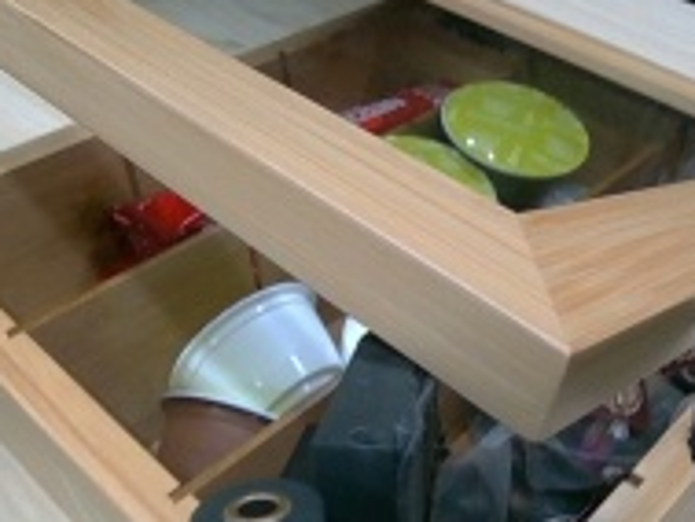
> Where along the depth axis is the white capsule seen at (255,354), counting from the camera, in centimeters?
23.2 centimeters
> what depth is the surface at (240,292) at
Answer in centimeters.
25.9 centimeters
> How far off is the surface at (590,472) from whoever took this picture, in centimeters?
19.4 centimeters
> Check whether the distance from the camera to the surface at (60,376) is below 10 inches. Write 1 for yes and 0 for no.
1
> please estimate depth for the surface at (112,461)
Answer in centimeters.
18.3 centimeters
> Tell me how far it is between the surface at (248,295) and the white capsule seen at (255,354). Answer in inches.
1.3 inches
